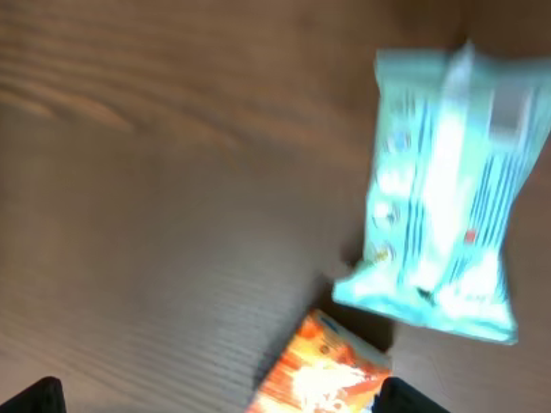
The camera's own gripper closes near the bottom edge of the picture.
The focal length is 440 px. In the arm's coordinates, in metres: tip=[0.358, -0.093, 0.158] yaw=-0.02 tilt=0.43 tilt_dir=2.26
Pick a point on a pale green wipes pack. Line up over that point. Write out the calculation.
Pale green wipes pack: pixel (468, 106)
Going straight down, the gripper lands at: (300, 267)
Error right in the picture ≈ 0.077 m
Error up in the picture ≈ 0.084 m
Picture right, in the arm's axes = (cos(yaw), sin(yaw)) = (cos(-0.02), sin(-0.02)) = (1.000, -0.020)
Picture up, in the arm's axes = (-sin(yaw), cos(yaw)) = (0.020, 1.000)
Move = error right × picture right + error up × picture up = 0.077 × (1.000, -0.020) + 0.084 × (0.020, 1.000) = (0.079, 0.082) m
Target = tip + move = (0.358, -0.093) + (0.079, 0.082) = (0.437, -0.011) m
Distance to move = √(0.079² + 0.082²) = 0.114 m
Already lined up (within 0.02 m)? 0.114 ≥ 0.02, so no
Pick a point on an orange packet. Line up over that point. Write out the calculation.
Orange packet: pixel (327, 375)
Going straight down, the gripper lands at: (300, 267)
Error right in the picture ≈ 0.019 m
Error up in the picture ≈ -0.051 m
Picture right, in the arm's axes = (cos(yaw), sin(yaw)) = (cos(-0.02), sin(-0.02)) = (1.000, -0.020)
Picture up, in the arm's axes = (-sin(yaw), cos(yaw)) = (0.020, 1.000)
Move = error right × picture right + error up × picture up = 0.019 × (1.000, -0.020) + (-0.051) × (0.020, 1.000) = (0.018, -0.051) m
Target = tip + move = (0.358, -0.093) + (0.018, -0.051) = (0.376, -0.144) m
Distance to move = √(0.018² + (-0.051)²) = 0.054 m
Already lined up (within 0.02 m)? 0.054 ≥ 0.02, so no
